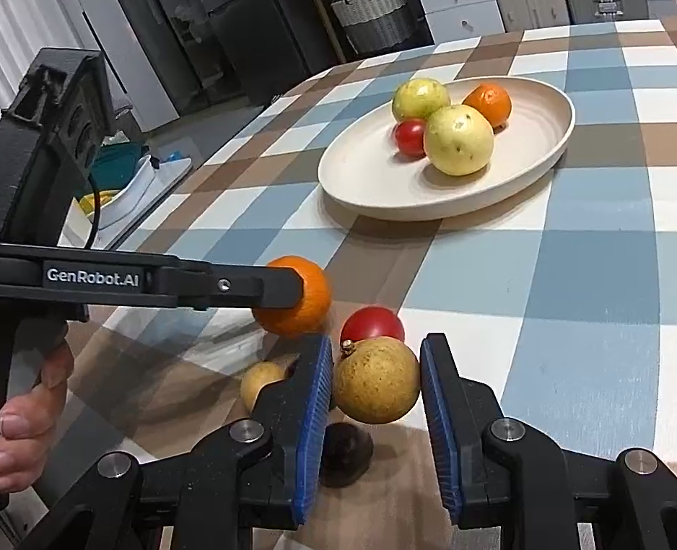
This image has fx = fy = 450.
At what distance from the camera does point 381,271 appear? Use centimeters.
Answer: About 28.8 centimeters from the camera.
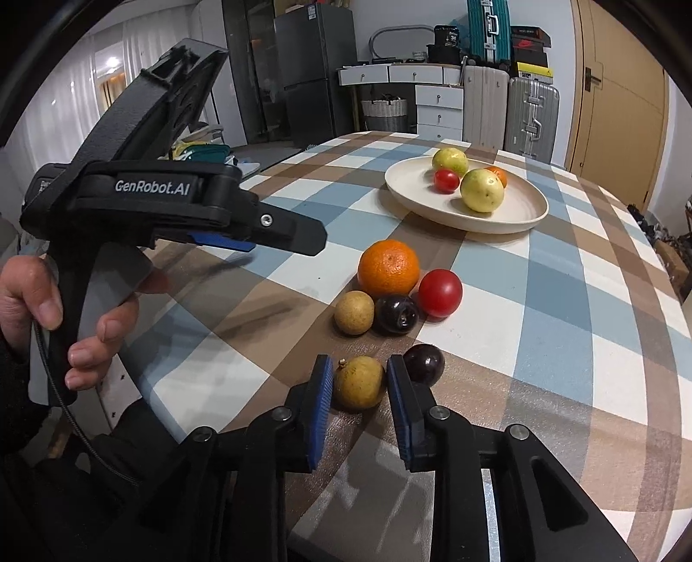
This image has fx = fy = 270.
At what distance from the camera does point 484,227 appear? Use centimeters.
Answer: About 23.3 centimeters from the camera.
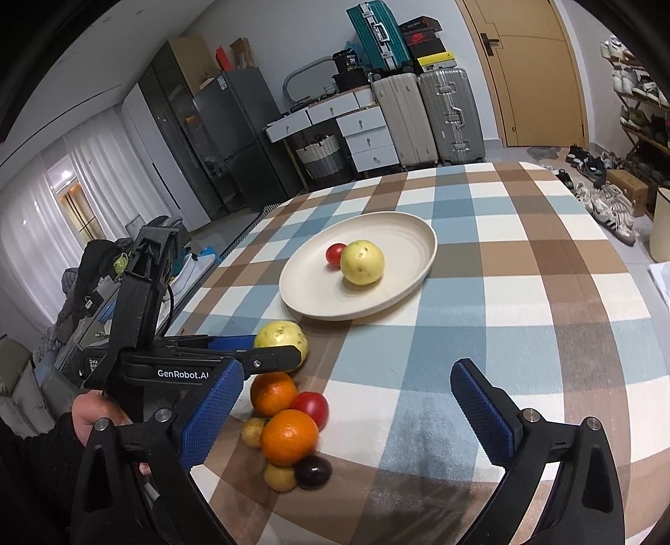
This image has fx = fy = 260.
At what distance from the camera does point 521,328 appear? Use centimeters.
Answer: About 20.1 centimeters from the camera.
